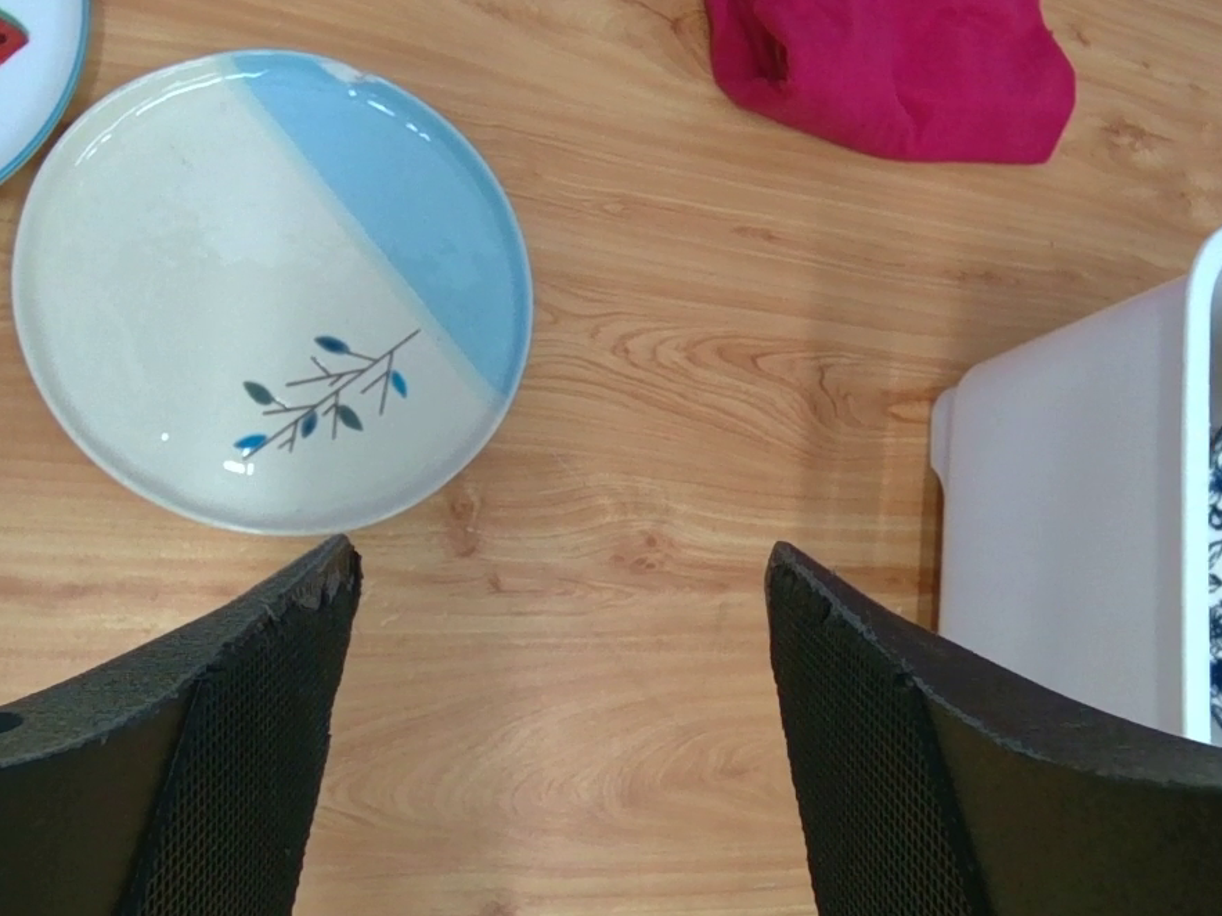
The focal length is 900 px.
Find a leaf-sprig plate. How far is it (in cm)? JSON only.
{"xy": [269, 285], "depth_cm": 38.0}
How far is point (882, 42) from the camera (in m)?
0.46
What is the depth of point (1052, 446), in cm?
39.2
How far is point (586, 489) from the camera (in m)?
0.42
